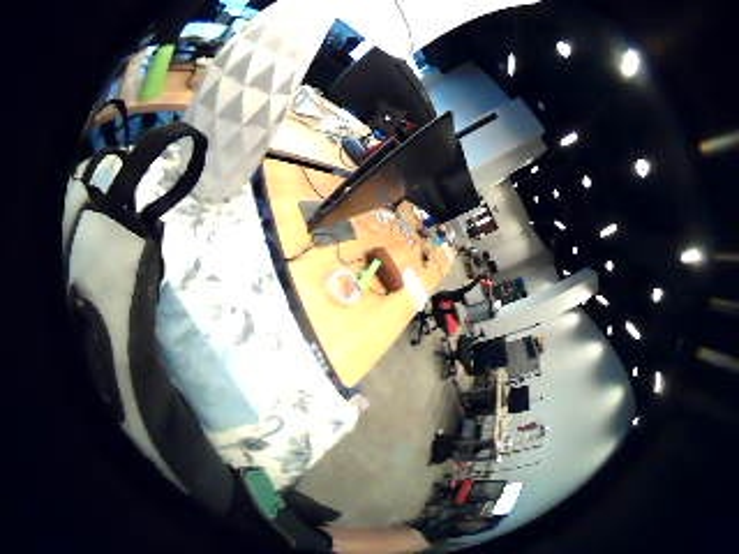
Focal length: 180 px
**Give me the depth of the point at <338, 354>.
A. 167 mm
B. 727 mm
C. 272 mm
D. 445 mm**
D

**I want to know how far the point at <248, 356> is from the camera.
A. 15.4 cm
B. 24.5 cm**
B

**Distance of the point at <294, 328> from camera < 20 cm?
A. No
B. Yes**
A

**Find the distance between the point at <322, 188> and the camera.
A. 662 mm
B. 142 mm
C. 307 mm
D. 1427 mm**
A

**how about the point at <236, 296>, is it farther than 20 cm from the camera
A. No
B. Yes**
B

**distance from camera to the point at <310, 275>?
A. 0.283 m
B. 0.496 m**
B

